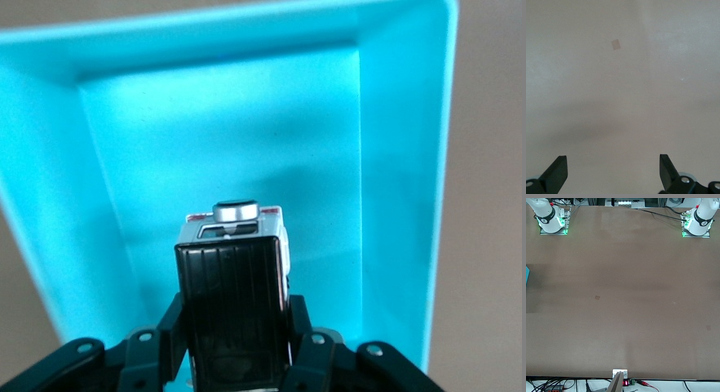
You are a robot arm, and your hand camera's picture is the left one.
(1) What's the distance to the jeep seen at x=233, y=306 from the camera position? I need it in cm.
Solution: Roughly 12.8 centimeters
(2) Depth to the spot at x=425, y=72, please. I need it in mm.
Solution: Roughly 179 millimeters
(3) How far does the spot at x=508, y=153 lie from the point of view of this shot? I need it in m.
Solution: Roughly 0.290 meters
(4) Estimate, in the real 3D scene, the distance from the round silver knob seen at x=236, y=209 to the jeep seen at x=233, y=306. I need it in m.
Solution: Roughly 0.041 meters
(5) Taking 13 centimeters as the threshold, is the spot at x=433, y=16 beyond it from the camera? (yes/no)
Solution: Yes
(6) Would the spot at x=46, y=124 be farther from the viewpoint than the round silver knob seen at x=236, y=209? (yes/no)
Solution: Yes
